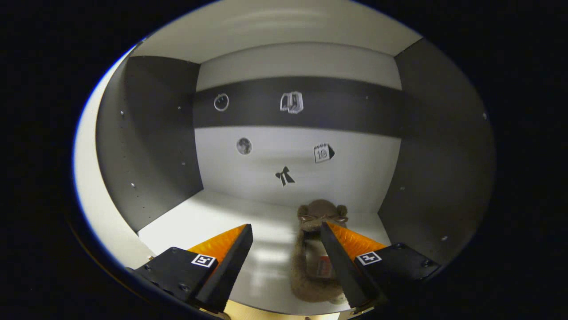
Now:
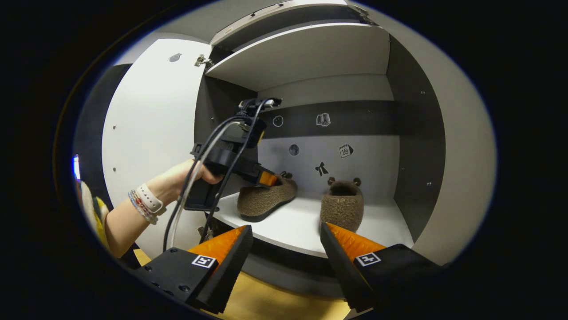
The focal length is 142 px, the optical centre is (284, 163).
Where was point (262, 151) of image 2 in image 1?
[202, 147]
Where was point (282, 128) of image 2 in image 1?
[227, 113]
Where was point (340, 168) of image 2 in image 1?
[313, 177]
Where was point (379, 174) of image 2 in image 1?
[365, 186]
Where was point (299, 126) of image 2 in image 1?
[253, 110]
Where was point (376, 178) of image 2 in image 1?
[361, 190]
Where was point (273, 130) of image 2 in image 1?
[213, 115]
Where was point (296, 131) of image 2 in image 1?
[248, 118]
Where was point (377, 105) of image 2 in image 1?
[378, 92]
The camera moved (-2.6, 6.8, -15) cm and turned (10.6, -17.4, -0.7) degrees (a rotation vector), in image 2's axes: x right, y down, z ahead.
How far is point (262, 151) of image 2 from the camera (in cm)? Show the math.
Same point in image 1: (202, 147)
Lens distortion: too large to triangulate
Depth by eye ≈ 53.6 cm
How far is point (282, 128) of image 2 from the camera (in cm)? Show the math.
Same point in image 1: (227, 113)
Lens distortion: too large to triangulate
Depth by eye ≈ 48.0 cm
